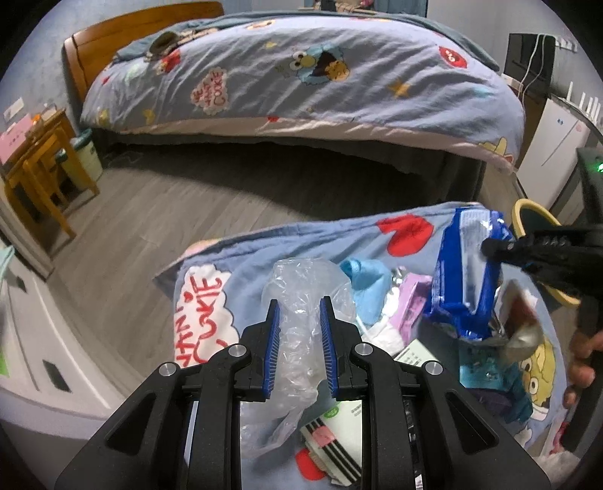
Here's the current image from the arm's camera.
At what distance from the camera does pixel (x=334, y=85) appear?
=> roughly 0.433 metres
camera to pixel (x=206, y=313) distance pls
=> roughly 0.223 metres
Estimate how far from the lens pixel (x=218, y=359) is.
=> roughly 0.071 metres
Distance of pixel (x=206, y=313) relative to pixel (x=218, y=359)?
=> roughly 0.170 metres
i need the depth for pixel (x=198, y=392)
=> roughly 0.062 metres
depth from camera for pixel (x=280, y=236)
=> roughly 0.283 metres
